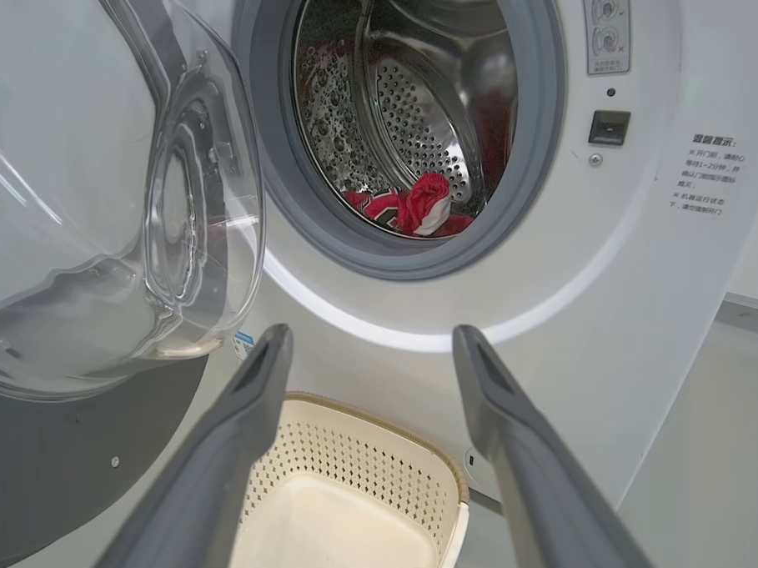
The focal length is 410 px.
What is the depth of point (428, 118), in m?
0.665
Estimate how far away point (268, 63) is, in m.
0.408
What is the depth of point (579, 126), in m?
0.263
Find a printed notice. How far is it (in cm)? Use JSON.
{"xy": [713, 165], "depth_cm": 22.1}
